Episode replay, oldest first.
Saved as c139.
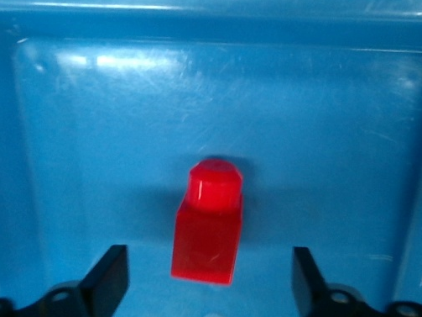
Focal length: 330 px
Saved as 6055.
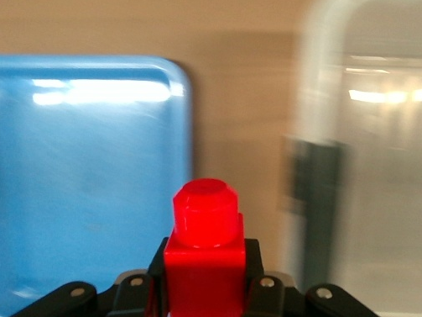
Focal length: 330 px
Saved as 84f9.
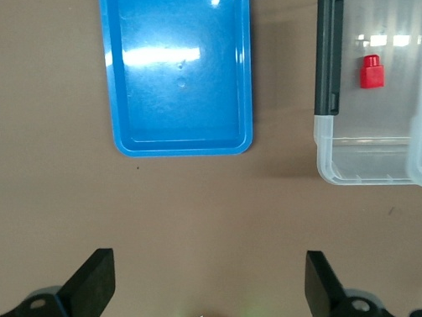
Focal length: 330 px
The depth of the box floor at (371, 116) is 0.60 m.
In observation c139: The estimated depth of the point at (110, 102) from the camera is 0.17 m.
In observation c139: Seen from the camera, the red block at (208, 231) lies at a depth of 0.16 m.
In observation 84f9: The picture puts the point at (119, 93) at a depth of 0.62 m.
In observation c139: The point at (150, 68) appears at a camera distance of 0.16 m.
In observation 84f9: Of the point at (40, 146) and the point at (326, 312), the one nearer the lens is the point at (326, 312).
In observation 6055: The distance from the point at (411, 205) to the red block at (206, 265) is 0.35 m.
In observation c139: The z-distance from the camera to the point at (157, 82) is 0.16 m.
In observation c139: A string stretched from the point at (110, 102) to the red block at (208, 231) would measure 0.08 m.
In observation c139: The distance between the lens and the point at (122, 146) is 0.18 m.
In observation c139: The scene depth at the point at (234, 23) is 0.13 m.
